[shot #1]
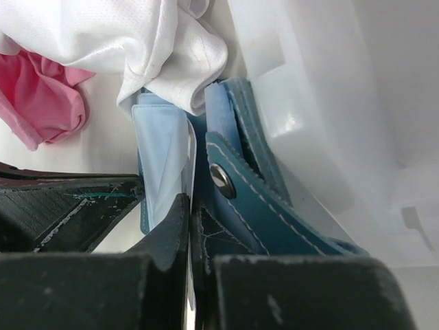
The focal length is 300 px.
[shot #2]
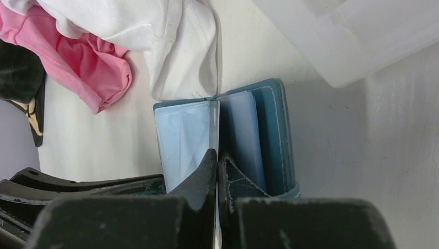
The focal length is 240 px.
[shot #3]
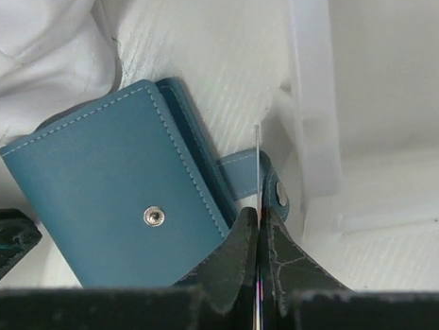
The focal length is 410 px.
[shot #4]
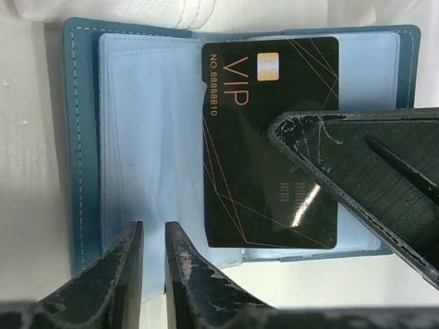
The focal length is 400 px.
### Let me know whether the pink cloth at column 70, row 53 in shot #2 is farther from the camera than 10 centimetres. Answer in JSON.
{"answer": true}

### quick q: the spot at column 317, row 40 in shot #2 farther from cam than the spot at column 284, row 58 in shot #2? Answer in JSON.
{"answer": false}

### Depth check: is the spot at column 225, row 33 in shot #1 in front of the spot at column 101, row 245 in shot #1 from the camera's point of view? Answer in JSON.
{"answer": true}

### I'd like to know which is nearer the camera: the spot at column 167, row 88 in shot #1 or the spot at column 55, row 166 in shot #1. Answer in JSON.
{"answer": "spot at column 167, row 88 in shot #1"}

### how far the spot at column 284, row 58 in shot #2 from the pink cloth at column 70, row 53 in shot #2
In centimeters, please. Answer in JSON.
{"answer_cm": 24.1}

